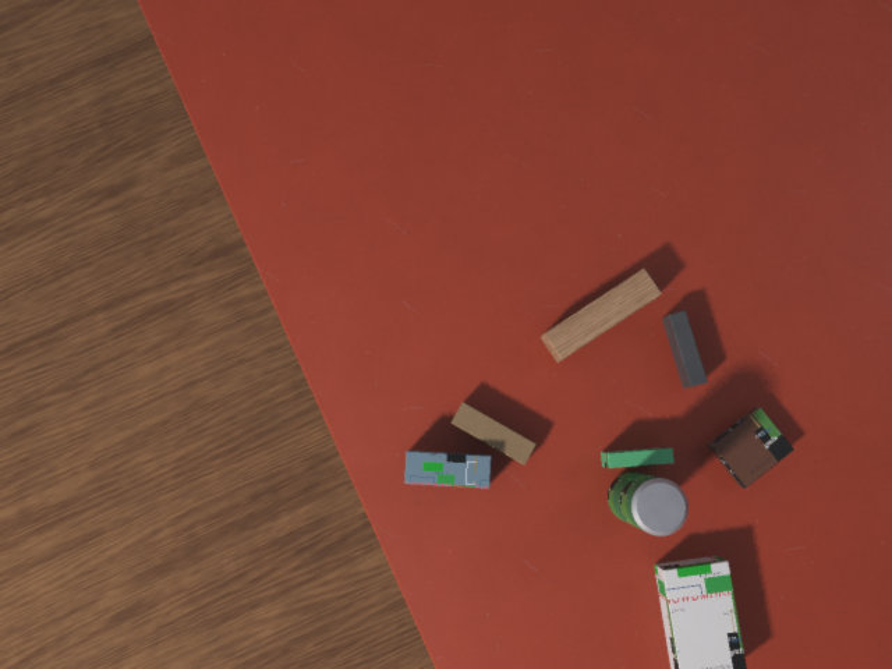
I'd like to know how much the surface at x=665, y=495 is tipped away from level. 0 deg
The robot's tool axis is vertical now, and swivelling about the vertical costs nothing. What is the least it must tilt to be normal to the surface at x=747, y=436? 0 deg
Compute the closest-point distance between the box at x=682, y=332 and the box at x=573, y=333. 0.022 m
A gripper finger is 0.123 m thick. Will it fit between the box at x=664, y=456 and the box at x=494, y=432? nope
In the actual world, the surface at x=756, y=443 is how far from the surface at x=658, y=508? 0.184 m
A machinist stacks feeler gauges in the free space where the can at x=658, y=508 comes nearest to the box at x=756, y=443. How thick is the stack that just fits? 0.074 m
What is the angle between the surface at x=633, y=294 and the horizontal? 0 deg
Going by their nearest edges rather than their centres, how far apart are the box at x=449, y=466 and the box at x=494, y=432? 0.009 m
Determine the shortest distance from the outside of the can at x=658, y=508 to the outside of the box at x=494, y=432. 0.092 m
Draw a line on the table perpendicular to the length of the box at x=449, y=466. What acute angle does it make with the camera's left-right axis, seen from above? 83 deg
